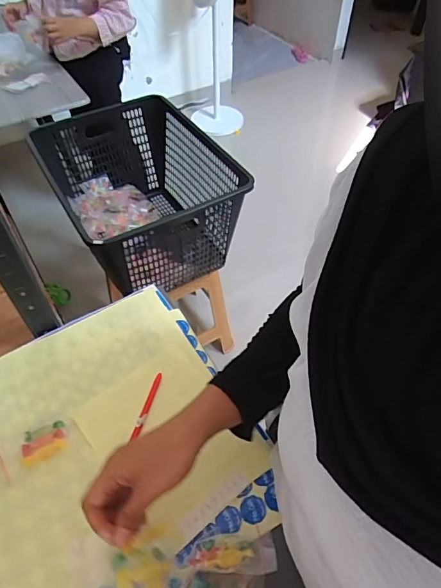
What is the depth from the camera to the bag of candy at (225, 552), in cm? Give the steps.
Edge pixels: (184, 564), (277, 559)
Actual size across the view ≈ 9.3 cm
Size in pixels = √((277 − 184)² + (564 − 559)²) = 93 px
Focal length ≈ 420 px
Depth = focal length × actual size / size in pixels = 420 × 9.3 / 93 = 42.0 cm
